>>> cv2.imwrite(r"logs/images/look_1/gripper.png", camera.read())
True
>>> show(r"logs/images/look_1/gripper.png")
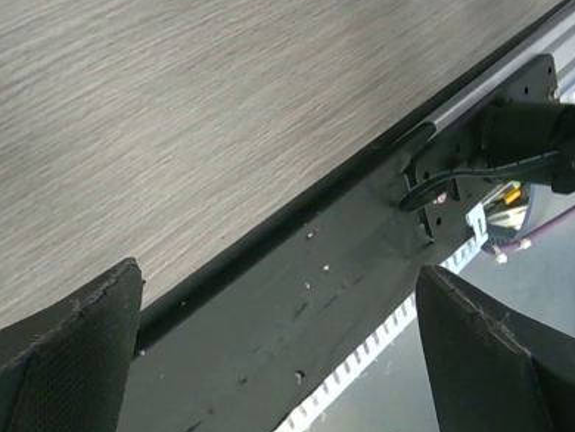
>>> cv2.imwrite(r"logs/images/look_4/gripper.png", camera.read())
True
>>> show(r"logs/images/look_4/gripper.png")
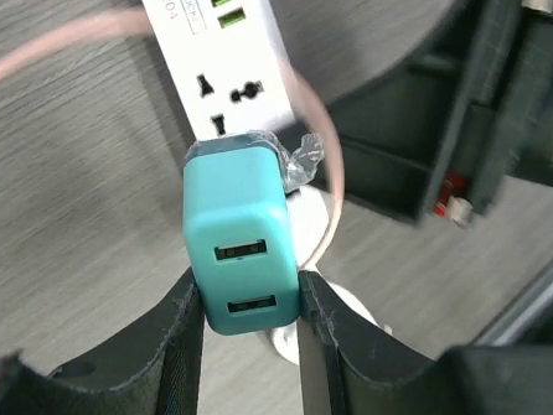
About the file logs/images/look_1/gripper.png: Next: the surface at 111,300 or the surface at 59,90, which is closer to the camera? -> the surface at 111,300
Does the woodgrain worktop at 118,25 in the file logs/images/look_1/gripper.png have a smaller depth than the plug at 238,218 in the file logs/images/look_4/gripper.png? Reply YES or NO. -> NO
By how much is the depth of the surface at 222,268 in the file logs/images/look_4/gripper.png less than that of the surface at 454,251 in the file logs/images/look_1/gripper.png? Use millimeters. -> 341 mm
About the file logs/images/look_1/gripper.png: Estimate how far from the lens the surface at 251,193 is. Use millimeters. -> 333 mm
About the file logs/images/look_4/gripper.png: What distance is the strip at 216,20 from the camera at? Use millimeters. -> 217 mm
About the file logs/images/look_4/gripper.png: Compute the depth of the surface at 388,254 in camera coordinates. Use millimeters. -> 315 mm
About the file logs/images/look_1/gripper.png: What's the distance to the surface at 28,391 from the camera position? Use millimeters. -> 85 mm
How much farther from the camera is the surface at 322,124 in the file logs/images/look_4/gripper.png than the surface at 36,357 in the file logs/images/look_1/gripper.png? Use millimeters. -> 121 mm
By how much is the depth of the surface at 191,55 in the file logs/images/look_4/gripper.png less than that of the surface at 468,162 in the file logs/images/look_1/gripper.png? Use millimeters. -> 218 mm
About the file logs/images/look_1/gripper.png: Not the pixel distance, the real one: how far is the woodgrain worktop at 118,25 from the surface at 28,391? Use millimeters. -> 221 mm
